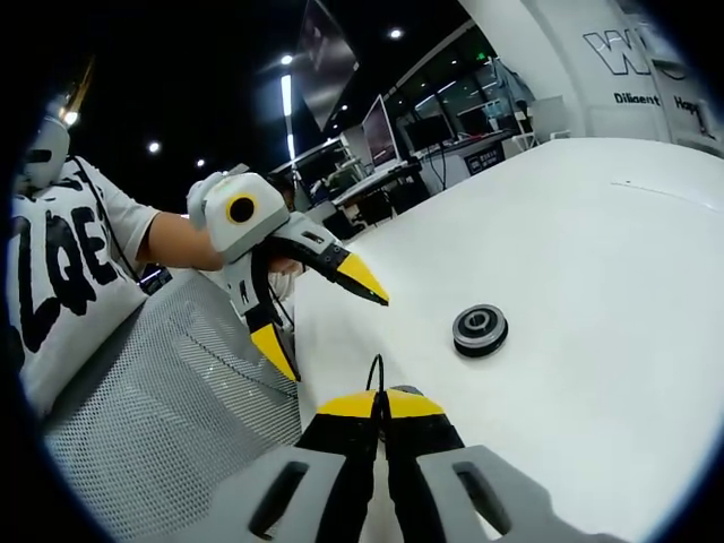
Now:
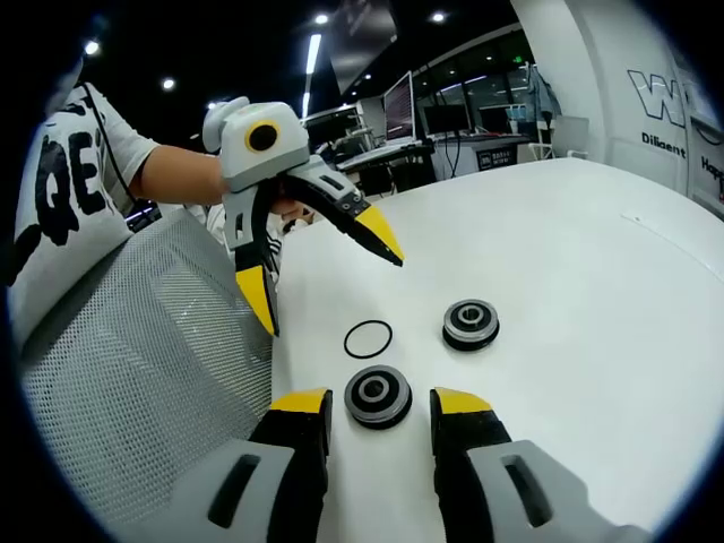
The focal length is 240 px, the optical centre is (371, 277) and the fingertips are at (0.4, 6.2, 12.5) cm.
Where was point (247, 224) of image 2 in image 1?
[250, 289]
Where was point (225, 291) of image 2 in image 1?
[246, 342]
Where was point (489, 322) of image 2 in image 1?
[496, 324]
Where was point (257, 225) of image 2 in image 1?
[259, 287]
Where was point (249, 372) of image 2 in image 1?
[279, 417]
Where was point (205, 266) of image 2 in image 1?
[222, 321]
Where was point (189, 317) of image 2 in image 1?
[215, 371]
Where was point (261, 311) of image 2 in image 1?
[281, 363]
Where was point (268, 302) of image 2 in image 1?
[285, 355]
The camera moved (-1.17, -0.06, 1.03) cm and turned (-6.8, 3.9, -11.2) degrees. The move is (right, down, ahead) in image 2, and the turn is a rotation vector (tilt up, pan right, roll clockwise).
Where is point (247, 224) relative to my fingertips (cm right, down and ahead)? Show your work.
Same point in image 1: (250, 289)
Lens distortion: too large to triangulate
Estimated depth ≈ 16.3 cm
Right of the camera ≈ -9.6 cm
Down from the camera ≈ -4.1 cm
Offset = (right, down, depth) − fingertips = (-9.6, -4.1, 16.3) − (0.4, 6.2, 12.5) = (-10.0, -10.3, 3.8) cm
Is that point where the fingertips would close? no
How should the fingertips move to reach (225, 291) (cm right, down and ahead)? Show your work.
Same point in image 1: (246, 342)
Lens distortion: too large to triangulate
Estimated depth ≈ 23.8 cm
Right of the camera ≈ -16.8 cm
Down from the camera ≈ 1.6 cm
Offset = (right, down, depth) − fingertips = (-16.8, 1.6, 23.8) − (0.4, 6.2, 12.5) = (-17.2, -4.6, 11.3) cm
Is that point where the fingertips would close? no
